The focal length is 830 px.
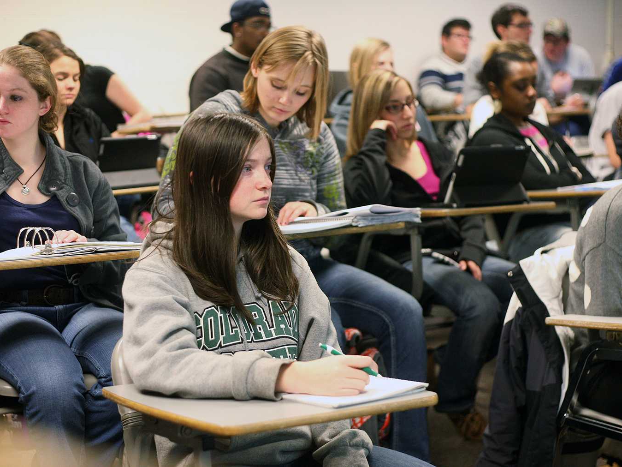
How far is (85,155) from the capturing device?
3185 millimetres

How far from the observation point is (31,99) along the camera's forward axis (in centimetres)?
226

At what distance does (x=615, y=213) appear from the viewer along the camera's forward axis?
2182 millimetres

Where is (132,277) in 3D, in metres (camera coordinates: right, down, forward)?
(-0.33, 0.08, 1.51)

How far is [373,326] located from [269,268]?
1.16 m

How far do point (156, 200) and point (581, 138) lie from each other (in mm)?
4678

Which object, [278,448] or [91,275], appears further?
[91,275]

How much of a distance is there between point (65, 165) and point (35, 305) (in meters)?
0.40

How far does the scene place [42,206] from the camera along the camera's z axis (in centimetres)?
225

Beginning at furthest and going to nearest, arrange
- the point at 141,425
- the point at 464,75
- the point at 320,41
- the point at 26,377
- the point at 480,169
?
1. the point at 464,75
2. the point at 480,169
3. the point at 320,41
4. the point at 26,377
5. the point at 141,425

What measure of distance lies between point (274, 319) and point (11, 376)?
78cm

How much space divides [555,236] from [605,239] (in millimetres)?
1367

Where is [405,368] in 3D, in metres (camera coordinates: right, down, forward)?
(0.31, 0.44, 2.74)

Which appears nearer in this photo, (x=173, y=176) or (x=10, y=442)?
(x=173, y=176)

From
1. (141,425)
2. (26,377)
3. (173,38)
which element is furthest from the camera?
(173,38)

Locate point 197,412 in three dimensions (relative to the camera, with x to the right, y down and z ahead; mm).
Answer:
(-175, 274, 1267)

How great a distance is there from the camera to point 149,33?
5185 mm

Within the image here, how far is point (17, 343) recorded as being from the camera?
205 centimetres

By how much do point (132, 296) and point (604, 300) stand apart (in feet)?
4.13

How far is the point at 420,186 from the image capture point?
3330mm

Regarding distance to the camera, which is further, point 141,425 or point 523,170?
point 523,170

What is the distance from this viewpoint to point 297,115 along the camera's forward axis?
9.16ft

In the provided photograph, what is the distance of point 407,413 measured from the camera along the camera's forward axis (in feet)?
8.53
